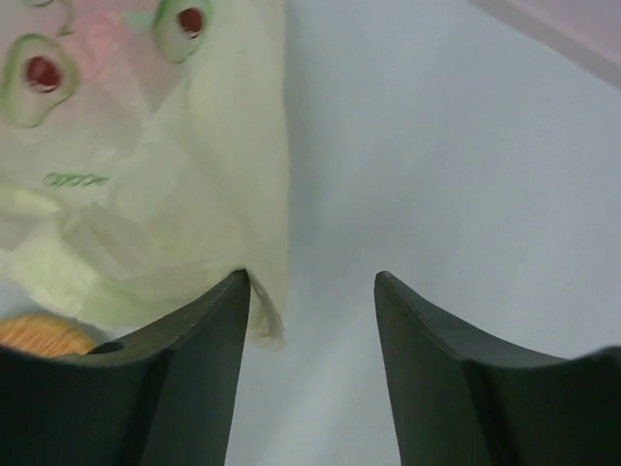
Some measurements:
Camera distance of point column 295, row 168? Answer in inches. 13.1
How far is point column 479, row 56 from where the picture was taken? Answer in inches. 14.3
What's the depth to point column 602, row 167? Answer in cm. 35.0
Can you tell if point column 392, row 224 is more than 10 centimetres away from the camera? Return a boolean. True
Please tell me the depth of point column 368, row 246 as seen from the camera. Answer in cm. 32.5
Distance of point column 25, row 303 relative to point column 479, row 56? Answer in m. 0.454
